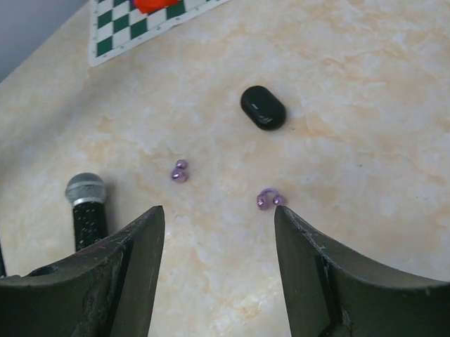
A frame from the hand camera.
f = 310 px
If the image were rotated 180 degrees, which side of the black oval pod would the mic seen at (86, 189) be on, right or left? Right
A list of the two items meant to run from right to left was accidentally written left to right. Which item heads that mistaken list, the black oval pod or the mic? The mic
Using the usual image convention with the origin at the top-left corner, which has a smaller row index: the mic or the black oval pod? The black oval pod
